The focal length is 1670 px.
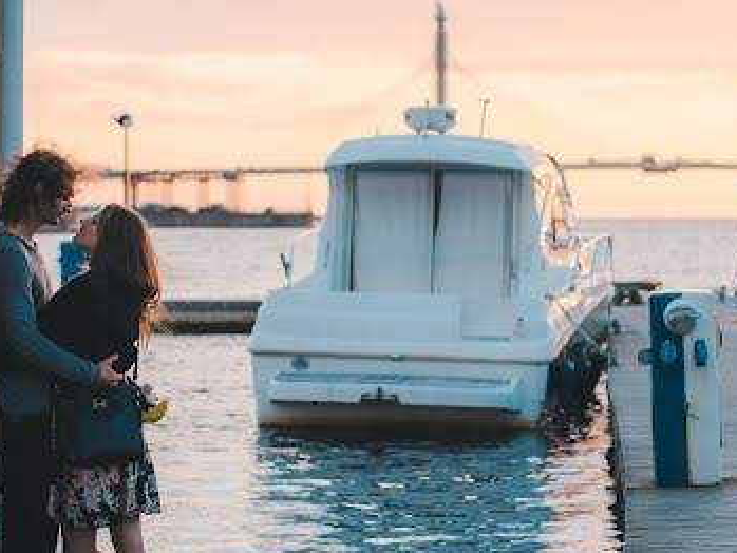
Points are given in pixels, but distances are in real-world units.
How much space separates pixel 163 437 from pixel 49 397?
12558mm

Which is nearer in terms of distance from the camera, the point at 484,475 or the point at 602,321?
the point at 484,475

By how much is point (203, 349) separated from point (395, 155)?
11737 millimetres

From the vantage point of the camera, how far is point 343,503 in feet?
45.3

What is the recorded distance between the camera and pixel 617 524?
42.5 ft

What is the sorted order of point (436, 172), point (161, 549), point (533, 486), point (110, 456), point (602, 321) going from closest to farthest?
point (110, 456) → point (161, 549) → point (533, 486) → point (436, 172) → point (602, 321)

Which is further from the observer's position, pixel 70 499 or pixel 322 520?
pixel 322 520

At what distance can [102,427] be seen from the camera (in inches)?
227

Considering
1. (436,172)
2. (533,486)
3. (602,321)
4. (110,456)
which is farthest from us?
(602,321)

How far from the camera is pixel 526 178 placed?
754 inches

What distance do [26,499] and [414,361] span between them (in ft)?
35.1

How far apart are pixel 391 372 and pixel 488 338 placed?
1.08 meters

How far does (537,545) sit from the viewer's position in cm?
1207

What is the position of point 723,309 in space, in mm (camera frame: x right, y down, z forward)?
(7516, 692, 35345)

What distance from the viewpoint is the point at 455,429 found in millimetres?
17603

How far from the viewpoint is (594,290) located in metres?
23.3

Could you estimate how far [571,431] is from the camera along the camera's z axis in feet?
61.6

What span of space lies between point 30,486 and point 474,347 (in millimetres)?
10914

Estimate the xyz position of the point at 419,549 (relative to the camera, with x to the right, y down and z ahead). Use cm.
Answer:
(36, 192, 1184)

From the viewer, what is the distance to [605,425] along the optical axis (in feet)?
64.2

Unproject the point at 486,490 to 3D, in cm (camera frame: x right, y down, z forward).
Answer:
(102, 185, 1447)

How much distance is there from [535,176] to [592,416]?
3060 millimetres

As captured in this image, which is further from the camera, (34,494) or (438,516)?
(438,516)
